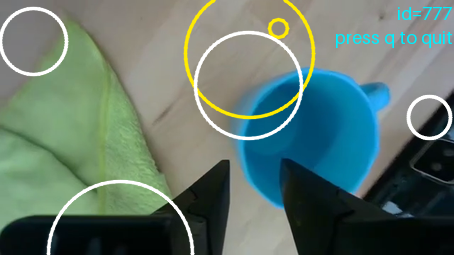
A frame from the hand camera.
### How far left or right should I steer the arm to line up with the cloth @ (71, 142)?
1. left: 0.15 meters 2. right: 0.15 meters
1

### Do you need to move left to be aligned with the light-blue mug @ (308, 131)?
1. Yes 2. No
2

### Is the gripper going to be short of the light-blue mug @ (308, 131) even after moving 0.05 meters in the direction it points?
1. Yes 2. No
1

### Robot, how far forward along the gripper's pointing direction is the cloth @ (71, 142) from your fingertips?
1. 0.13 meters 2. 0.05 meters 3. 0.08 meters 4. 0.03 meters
3

